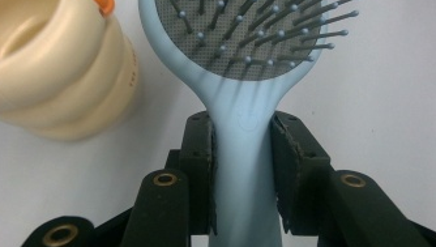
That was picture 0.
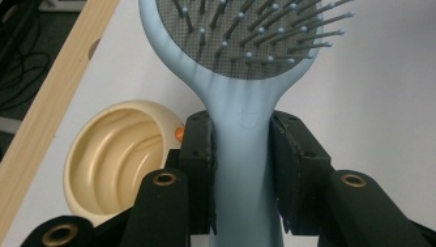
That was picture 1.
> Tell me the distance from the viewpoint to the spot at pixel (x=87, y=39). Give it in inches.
I'd estimate 17.7 in.
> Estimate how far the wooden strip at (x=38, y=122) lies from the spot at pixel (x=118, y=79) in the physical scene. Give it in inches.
Around 5.9 in.
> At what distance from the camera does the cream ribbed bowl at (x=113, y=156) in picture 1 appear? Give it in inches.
It's 10.1 in away.
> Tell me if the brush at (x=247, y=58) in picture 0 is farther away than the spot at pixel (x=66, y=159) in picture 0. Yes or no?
No
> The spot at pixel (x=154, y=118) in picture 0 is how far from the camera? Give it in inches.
It's 8.9 in away.
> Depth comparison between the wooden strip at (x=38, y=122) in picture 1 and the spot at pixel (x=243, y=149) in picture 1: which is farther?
The wooden strip at (x=38, y=122) in picture 1 is farther.
